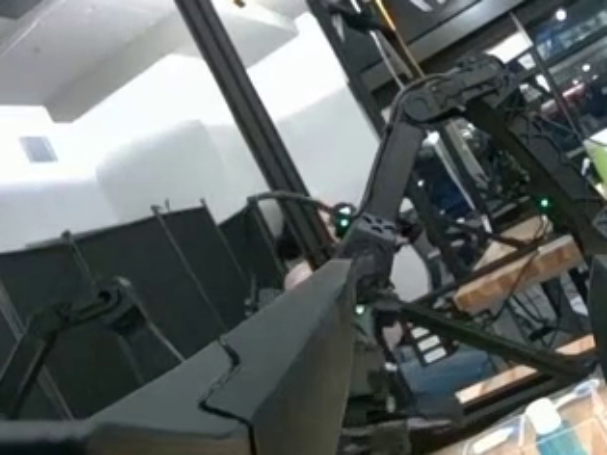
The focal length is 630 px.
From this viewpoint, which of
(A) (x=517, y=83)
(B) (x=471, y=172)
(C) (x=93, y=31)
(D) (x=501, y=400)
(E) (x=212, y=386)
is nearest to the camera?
(E) (x=212, y=386)

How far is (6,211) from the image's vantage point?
13.339 ft

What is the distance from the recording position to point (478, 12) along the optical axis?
418.7cm

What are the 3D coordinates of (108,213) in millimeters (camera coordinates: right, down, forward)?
(-1256, -106, 4496)

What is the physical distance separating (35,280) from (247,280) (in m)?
1.212

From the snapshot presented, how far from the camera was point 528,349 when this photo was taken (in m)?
0.737

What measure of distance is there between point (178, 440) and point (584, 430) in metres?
0.683

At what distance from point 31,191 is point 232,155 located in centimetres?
130.0

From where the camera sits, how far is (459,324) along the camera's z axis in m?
0.766

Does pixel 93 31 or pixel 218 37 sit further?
pixel 93 31

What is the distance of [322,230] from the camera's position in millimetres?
833

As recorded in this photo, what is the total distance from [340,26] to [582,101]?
219.3cm

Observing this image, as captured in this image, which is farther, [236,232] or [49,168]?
[49,168]

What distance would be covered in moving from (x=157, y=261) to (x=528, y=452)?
2.960 metres

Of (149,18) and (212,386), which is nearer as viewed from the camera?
(212,386)

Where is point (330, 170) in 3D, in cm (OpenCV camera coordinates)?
(16.4, -32.1, 356.0)

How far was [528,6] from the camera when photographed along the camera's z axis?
4.092 meters

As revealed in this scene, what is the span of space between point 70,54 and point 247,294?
1839 mm

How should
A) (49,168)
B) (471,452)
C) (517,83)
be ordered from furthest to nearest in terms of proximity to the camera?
1. (49,168)
2. (471,452)
3. (517,83)

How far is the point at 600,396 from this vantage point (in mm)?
676

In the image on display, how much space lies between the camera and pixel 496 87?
0.665 metres

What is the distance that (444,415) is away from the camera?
58.0cm

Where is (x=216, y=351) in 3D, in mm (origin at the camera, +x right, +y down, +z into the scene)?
(-9, 14, 76)
